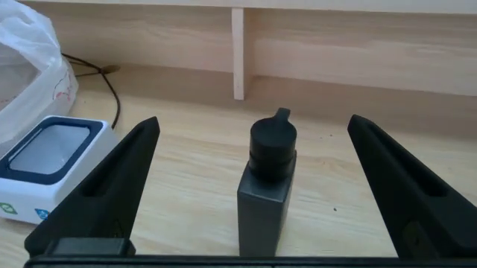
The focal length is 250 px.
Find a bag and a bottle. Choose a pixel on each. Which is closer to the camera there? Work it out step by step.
Bag: at (39, 84), depth ≈ 35.4 cm
Bottle: at (264, 192), depth ≈ 16.8 cm
Depths: 16.8 < 35.4
Answer: bottle
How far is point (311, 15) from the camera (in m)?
0.41
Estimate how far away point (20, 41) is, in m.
0.37
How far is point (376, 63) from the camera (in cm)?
42.4
